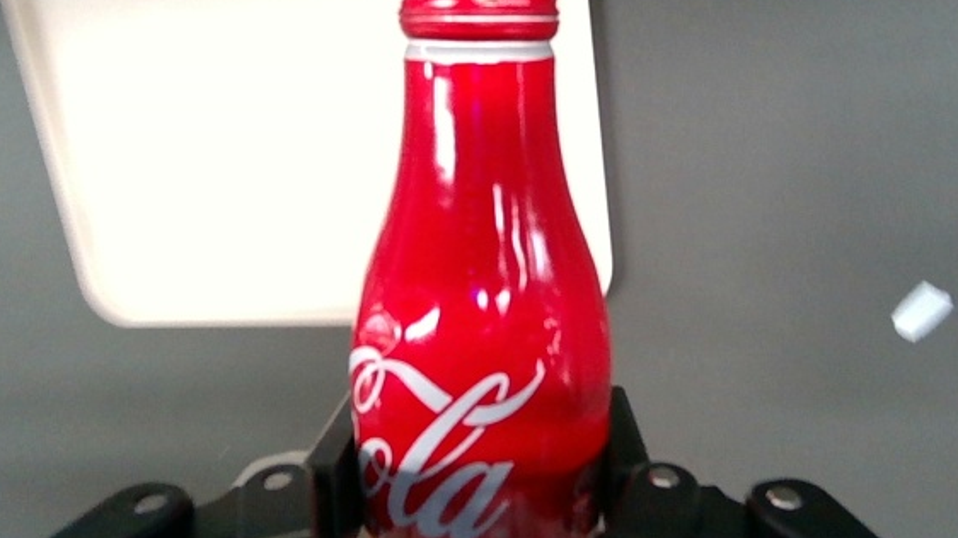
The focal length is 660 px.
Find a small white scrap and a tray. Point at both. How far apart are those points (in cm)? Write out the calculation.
Small white scrap: pixel (923, 312), depth ≈ 35.8 cm
Tray: pixel (225, 108), depth ≈ 41.6 cm
Difference in the image plane ≈ 42.6 cm
Depth difference = 41.6 - 35.8 = 5.8 cm
Straight-line distance = √(difference in the image plane² + depth difference²) = √(42.6² + 5.8²) = 43.0 cm
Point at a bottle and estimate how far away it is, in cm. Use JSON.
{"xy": [481, 293], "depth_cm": 10.4}
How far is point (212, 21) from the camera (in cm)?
40.4
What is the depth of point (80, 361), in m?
0.49
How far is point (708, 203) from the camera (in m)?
0.37
